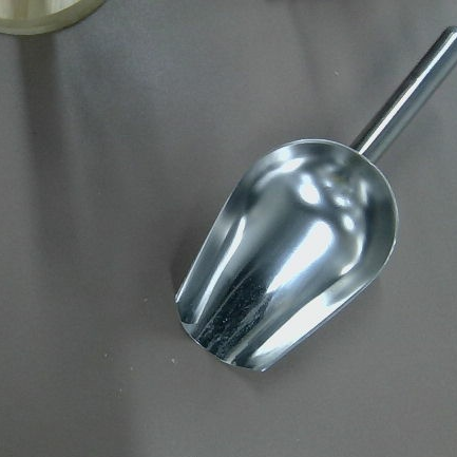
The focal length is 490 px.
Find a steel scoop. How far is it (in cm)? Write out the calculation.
Location: (291, 259)
Opposite edges: (293, 142), (389, 253)
Size in pixels = sqrt((389 - 293)**2 + (253 - 142)**2) = 147 px
Actual size ~ 8.8 cm
Distance from the camera = focal length * actual size / size in pixels = 490 * 8.8 / 147 = 29.3 cm
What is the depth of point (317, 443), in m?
0.311
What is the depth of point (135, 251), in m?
0.325
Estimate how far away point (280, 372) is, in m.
0.316
